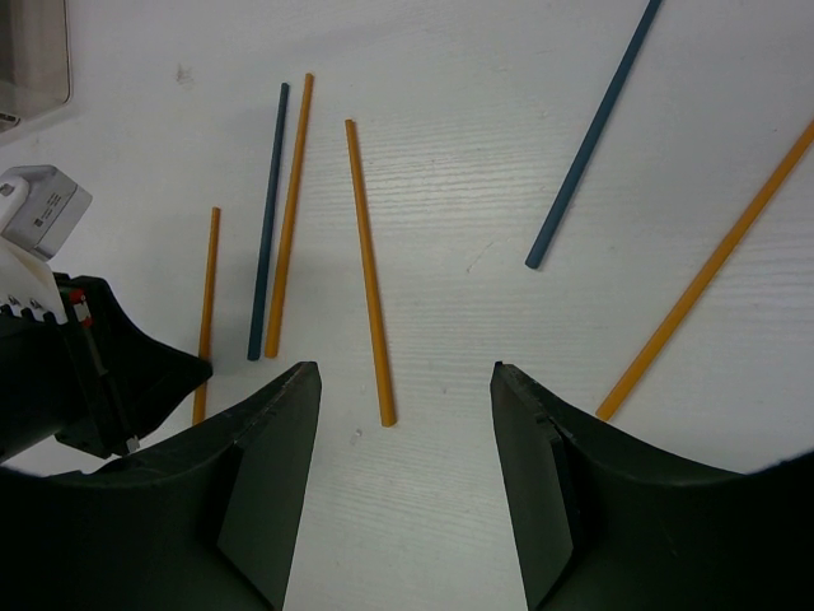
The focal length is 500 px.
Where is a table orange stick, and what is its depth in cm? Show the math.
Position in the image: (365, 241)
Edges: (352, 120), (389, 425)
Span in pixels = sqrt((389 - 352)^2 + (425 - 120)^2) = 307 px
Physical span ≈ 18.5 cm
Depth = focal length * physical span / span in pixels = 500 * 18.5 / 307 = 30.1 cm
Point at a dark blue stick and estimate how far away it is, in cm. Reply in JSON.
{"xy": [598, 126], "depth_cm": 24.4}
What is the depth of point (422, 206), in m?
0.29
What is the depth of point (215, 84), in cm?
35.8
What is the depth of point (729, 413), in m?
0.22
